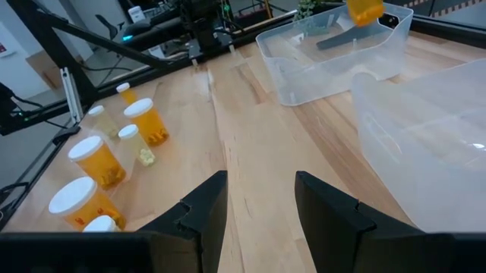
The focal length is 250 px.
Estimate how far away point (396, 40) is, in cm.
32.2
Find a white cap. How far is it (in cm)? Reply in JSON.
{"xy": [73, 196], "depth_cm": 24.1}
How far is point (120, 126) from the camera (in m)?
0.507
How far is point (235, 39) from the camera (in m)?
0.682
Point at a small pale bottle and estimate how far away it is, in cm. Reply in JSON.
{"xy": [129, 135], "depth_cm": 32.6}
